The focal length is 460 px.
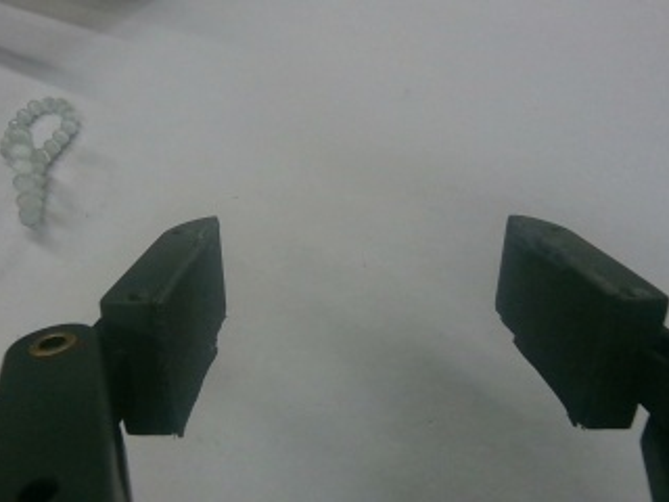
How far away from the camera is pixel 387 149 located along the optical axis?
172 millimetres

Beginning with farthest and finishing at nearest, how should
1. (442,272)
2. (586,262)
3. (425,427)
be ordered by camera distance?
(442,272) > (425,427) > (586,262)

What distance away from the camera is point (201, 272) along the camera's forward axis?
0.088 m

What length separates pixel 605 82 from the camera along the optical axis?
0.607ft

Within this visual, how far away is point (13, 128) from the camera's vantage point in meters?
0.185

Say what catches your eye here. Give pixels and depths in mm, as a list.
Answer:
- beads (38, 153): 175 mm

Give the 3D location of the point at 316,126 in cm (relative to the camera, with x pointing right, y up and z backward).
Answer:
(-0.7, 4.9, -18.0)

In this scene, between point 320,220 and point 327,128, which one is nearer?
point 320,220

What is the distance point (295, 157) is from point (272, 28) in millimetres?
85

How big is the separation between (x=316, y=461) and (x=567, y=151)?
13.7cm

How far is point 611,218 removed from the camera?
0.152 metres

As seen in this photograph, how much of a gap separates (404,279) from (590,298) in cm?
7.2

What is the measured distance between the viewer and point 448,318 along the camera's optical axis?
0.136 m

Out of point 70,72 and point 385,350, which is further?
point 70,72

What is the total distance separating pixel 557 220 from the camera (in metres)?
0.152

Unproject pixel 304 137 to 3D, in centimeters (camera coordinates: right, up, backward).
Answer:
(-1.2, 4.5, -17.8)

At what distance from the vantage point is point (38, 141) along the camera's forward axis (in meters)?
0.185
